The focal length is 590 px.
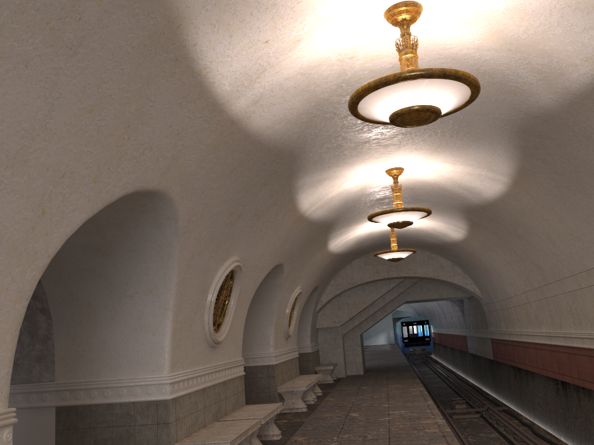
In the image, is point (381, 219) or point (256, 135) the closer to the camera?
point (256, 135)

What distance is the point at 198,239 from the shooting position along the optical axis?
21.2 feet

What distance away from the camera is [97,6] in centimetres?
315

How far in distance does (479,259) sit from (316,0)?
38.9 feet

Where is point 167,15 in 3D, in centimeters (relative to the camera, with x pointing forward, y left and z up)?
(359, 79, 126)

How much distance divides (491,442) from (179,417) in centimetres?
909

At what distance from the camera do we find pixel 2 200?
3.34 meters

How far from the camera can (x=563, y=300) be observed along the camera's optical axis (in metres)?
10.4

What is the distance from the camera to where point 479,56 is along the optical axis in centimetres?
539

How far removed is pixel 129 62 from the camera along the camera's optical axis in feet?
12.0

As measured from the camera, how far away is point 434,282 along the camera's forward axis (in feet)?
67.8

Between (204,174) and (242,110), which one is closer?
(242,110)

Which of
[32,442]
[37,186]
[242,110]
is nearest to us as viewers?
[37,186]

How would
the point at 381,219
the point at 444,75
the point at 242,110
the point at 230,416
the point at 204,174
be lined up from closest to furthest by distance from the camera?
the point at 444,75
the point at 242,110
the point at 204,174
the point at 230,416
the point at 381,219

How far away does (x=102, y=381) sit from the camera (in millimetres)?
6369

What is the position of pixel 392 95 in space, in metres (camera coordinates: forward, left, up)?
(4.25, -0.69, 0.92)

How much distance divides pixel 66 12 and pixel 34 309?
4.39 meters

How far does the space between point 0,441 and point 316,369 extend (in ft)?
49.8

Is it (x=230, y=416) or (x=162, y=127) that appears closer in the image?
(x=162, y=127)

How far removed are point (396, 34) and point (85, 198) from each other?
2.89 metres

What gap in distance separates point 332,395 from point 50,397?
30.2ft

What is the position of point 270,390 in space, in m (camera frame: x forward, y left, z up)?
(11.99, 0.54, -3.43)

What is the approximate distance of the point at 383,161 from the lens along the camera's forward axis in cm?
881
